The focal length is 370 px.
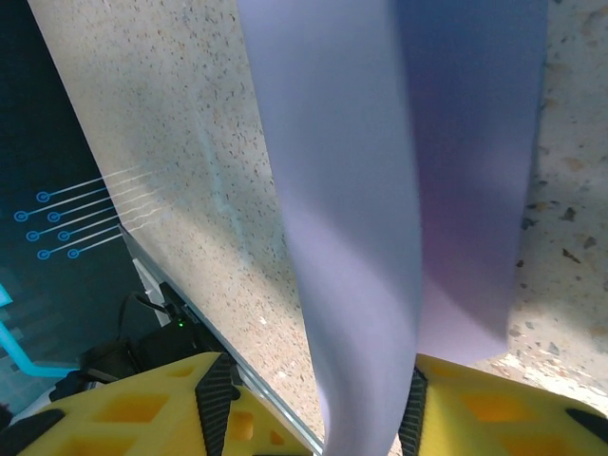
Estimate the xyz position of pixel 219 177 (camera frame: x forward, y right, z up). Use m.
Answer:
(0.221, -0.051, 0.032)

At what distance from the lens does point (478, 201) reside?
0.093m

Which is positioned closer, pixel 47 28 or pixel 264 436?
pixel 264 436

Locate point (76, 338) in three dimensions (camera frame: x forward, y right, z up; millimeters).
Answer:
(699, -434, -203)

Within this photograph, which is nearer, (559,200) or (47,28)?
(559,200)

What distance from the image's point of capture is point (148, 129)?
0.294 m

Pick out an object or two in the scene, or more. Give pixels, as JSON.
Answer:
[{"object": "sheet", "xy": [351, 190]}]

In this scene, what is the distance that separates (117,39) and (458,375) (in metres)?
0.302

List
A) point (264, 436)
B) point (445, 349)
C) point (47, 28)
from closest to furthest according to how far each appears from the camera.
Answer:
point (445, 349) → point (264, 436) → point (47, 28)

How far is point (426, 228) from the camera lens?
0.351ft

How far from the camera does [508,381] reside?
0.233 ft

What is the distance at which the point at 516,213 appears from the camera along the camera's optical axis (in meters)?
0.089

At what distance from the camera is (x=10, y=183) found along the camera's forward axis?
553 millimetres

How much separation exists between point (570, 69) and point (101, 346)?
0.460 metres

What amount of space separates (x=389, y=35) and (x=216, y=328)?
0.364 meters

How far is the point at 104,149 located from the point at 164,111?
29.2 cm

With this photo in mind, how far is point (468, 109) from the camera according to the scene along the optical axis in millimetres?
85

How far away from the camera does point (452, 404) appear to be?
6.4cm
